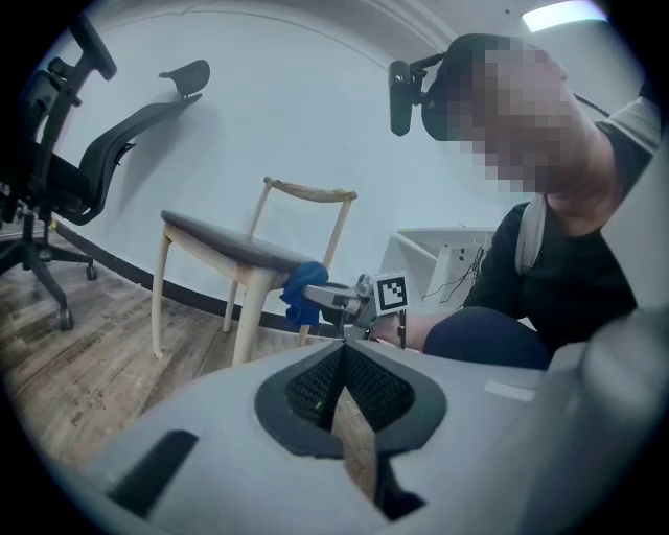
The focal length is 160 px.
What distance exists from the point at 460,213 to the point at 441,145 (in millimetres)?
669

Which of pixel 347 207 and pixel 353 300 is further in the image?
pixel 347 207

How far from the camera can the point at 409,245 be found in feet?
3.432

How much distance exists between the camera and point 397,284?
261 millimetres

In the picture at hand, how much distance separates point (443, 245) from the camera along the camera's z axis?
72.0cm

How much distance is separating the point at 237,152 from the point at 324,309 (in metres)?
0.843

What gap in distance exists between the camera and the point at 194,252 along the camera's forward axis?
227mm

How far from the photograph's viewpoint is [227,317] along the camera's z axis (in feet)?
1.873

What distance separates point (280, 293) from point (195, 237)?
1.916 feet

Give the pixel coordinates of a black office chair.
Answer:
(85, 167)

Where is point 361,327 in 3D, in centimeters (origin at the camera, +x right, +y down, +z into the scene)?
(4.2, 11.3, 27.4)

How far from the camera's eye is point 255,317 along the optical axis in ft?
0.671

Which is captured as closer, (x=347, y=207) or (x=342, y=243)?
(x=347, y=207)

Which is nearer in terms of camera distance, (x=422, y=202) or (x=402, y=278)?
(x=402, y=278)

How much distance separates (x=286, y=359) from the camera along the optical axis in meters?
0.079

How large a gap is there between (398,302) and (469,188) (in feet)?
6.283

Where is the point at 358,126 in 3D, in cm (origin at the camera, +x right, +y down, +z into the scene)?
(12.4, -86.6, 79.2)

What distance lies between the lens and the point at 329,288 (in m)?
0.277

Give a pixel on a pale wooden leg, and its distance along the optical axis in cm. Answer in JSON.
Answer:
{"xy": [246, 318], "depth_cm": 20.2}
